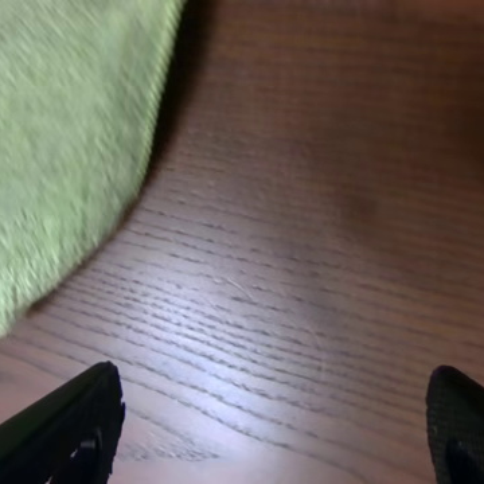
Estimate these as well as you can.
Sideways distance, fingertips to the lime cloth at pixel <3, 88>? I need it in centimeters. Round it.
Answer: Left: 11cm
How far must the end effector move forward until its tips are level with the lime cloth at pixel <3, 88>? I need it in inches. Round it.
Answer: Approximately 5in
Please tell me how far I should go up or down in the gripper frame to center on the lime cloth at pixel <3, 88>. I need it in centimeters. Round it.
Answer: Up: 5cm
